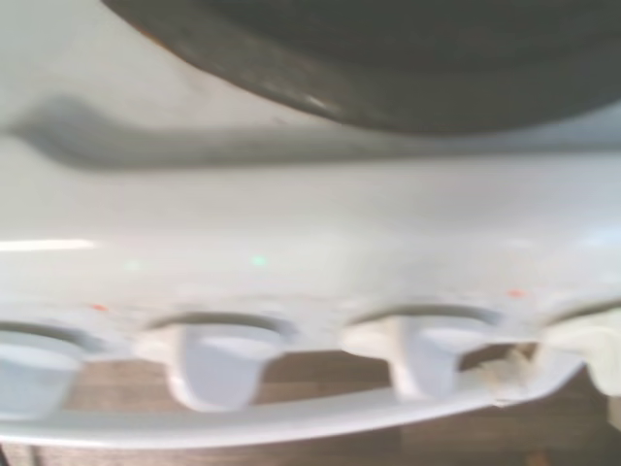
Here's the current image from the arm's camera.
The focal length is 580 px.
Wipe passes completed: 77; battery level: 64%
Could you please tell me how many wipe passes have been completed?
77 wipe passes.

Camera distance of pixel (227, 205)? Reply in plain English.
13.7 centimetres or so.

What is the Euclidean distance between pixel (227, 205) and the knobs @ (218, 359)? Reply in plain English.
They're about 6.6 centimetres apart.

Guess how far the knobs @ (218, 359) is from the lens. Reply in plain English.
18.4 centimetres, roughly.

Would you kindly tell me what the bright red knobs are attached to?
The knobs are white, not red.

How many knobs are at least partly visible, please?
Four knobs.

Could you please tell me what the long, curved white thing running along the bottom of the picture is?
It looks like the oven door handle on the front of a white stove.

